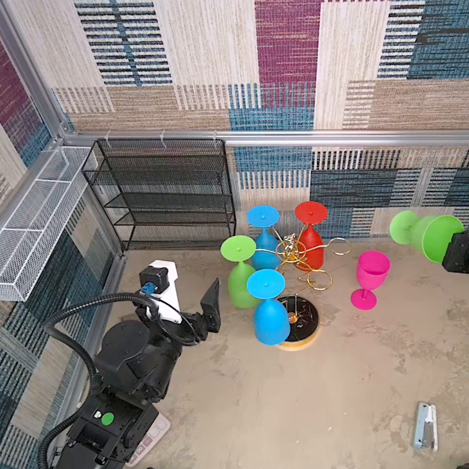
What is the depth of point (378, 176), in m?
1.086
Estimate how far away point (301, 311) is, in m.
1.028
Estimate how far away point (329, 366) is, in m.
0.944
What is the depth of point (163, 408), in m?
0.886
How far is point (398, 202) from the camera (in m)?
1.159
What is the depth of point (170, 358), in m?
0.537
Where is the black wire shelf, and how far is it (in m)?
(188, 185), 1.101 m
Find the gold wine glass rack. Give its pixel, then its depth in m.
(304, 317), 1.019 m
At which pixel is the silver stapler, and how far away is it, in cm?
(426, 415), 84.9 cm
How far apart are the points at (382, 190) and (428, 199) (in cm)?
15.3
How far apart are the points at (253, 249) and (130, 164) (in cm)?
50.7
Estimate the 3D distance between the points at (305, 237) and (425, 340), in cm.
43.2
